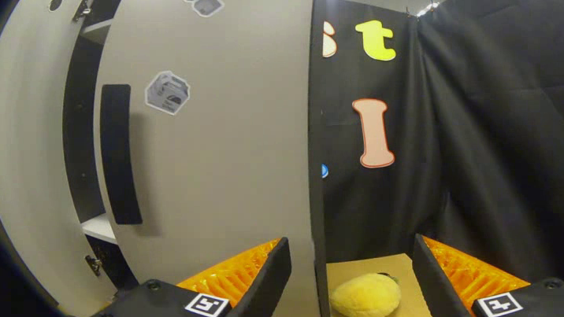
estimated depth of the surface at (452, 106) - 84 cm
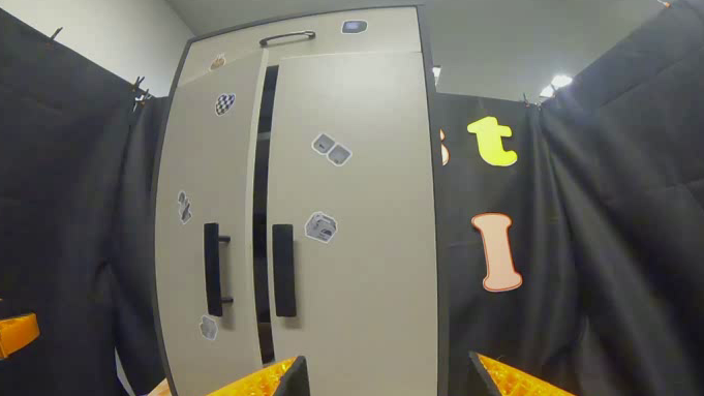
estimated depth of the surface at (634, 268) - 68 cm
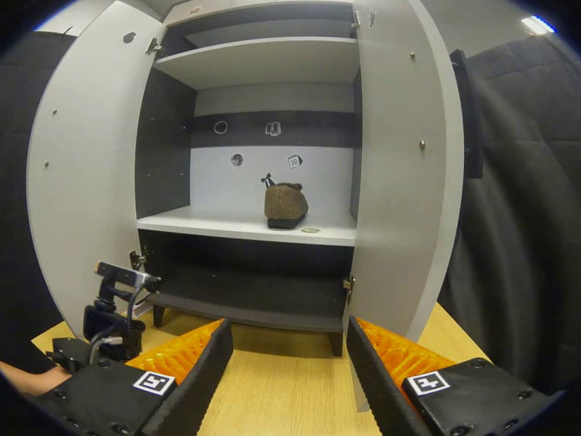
estimated depth of the surface at (408, 271) - 17 cm
